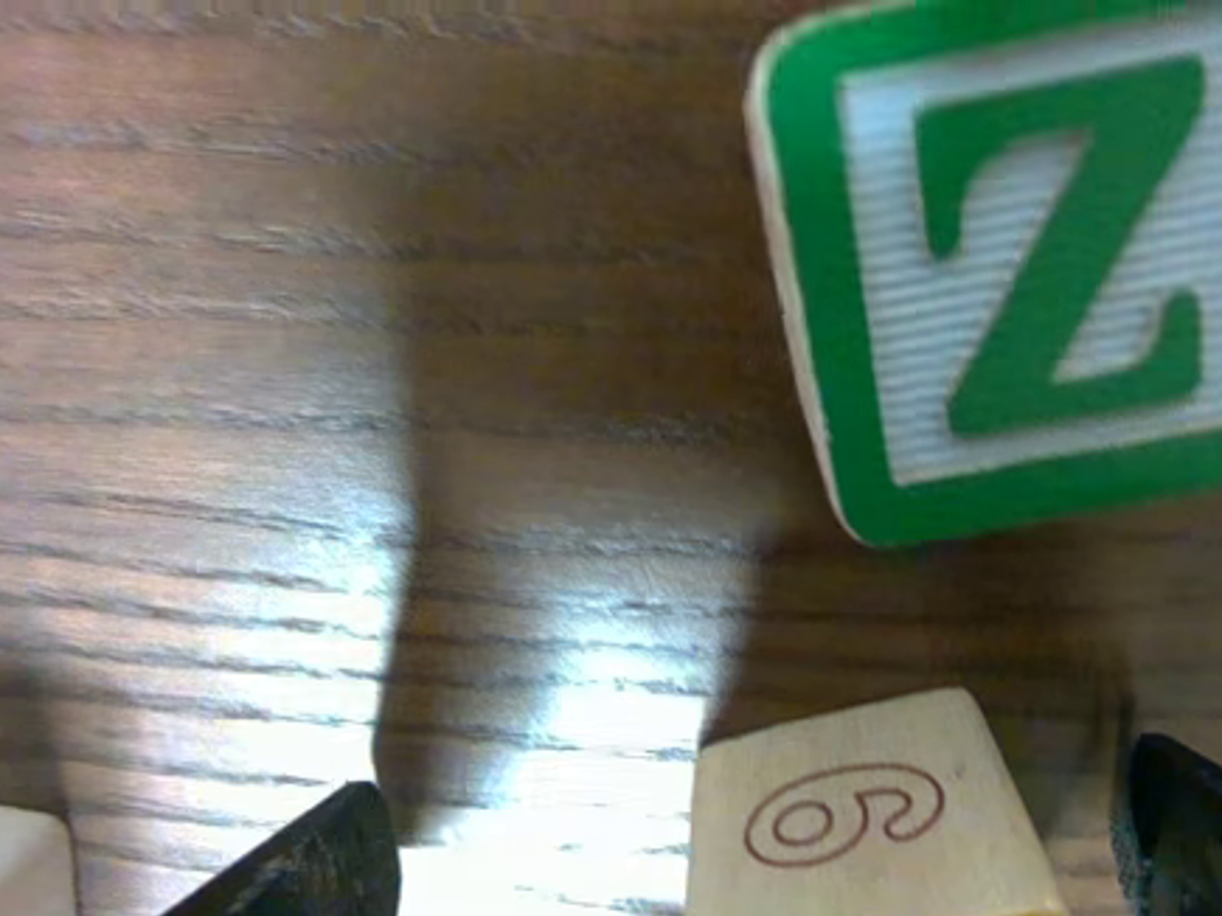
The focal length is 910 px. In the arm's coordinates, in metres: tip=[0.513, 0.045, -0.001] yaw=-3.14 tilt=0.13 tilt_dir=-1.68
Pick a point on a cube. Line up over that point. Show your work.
Cube: pixel (869, 880)
Spot straight below the gripper: (725, 808)
Offset right in the picture ≈ 0.011 m
Offset up in the picture ≈ 0.011 m, after correcting for the viewing angle (in raw pixels, the point is below the landing spot)
Picture right, in the arm's axes = (cos(yaw), sin(yaw)) = (cos(-3.14), sin(-3.14)) = (-1.000, -0.002)
Picture up, in the arm's axes = (-sin(yaw), cos(yaw)) = (0.002, -1.000)
Move = offset right × picture right + offset up × picture up = 0.011 × (-1.000, -0.002) + 0.011 × (0.002, -1.000) = (-0.011, -0.011) m
New position = tip + move = (0.513, 0.045) + (-0.011, -0.011) = (0.502, 0.034) m
Distance to move = √((-0.011)² + (-0.011)²) = 0.016 m
Lined up before the move (within 0.02 m)? 0.016 < 0.02, so yes
